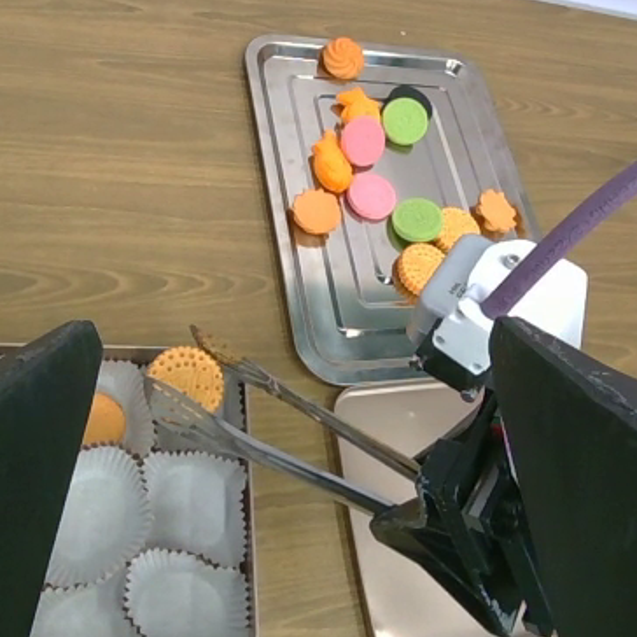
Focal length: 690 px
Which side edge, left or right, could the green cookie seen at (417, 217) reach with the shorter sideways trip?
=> right
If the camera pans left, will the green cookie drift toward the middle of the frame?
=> no
